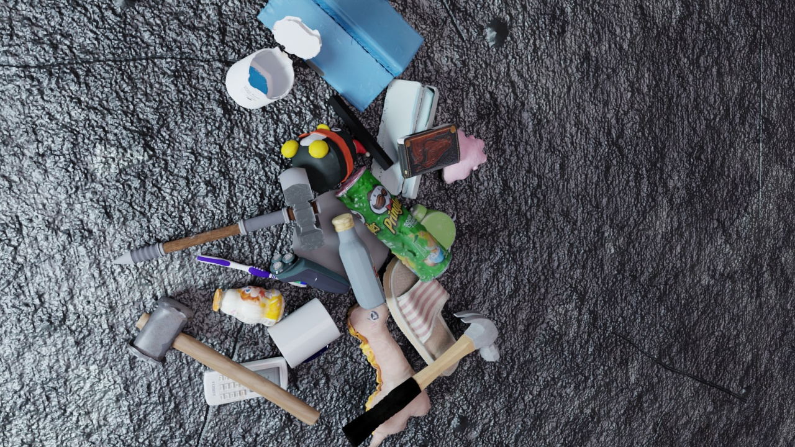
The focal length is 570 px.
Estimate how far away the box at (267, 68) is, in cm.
84.3
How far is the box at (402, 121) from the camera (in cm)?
99.6
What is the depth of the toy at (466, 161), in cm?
104.2
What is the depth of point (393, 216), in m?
0.931
